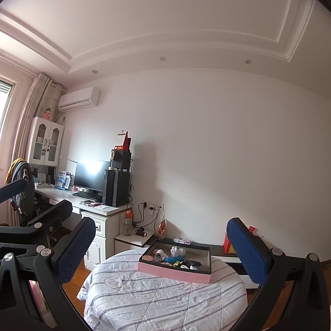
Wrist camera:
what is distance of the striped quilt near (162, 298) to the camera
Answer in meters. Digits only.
0.36
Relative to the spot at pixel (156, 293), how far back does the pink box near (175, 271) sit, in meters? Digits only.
0.10
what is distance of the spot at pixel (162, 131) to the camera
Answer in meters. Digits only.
1.81
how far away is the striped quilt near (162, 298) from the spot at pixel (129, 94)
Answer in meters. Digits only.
2.21
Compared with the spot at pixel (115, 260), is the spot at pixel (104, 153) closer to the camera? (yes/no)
No
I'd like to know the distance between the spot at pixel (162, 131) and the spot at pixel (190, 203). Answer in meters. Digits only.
0.87
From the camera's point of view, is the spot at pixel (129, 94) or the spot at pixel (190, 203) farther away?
spot at pixel (129, 94)
